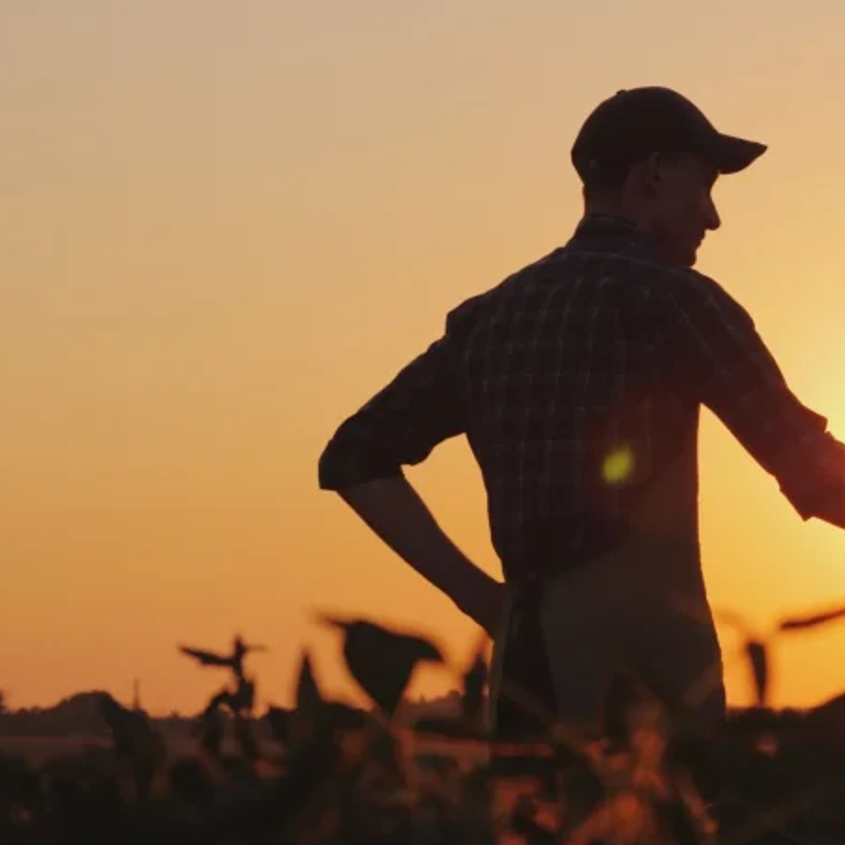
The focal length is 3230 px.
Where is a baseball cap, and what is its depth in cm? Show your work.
Position in the image: (654, 133)
Endpoints: (579, 132), (765, 147)
Size in the image = √((765 - 579)² + (147 - 132)²) = 187 px
Physical size ≈ 27.4 cm
Depth = focal length · physical size / size in the image = 3230 · 27.4 / 187 = 473.3 cm
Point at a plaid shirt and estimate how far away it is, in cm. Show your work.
Position in the image: (589, 400)
Endpoints: (338, 429), (784, 381)
Size in the image = √((784 - 338)² + (429 - 381)²) = 449 px
Physical size ≈ 63.4 cm
Depth = focal length · physical size / size in the image = 3230 · 63.4 / 449 = 456.1 cm
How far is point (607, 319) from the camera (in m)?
4.547
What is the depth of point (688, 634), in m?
4.504
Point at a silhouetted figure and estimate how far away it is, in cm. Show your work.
Position in the image: (600, 431)
Endpoints: (533, 729), (673, 94)
Size in the image = √((673 - 533)² + (729 - 94)²) = 650 px
Physical size ≈ 91.9 cm
Depth = focal length · physical size / size in the image = 3230 · 91.9 / 650 = 456.7 cm
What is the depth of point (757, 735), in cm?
244.2
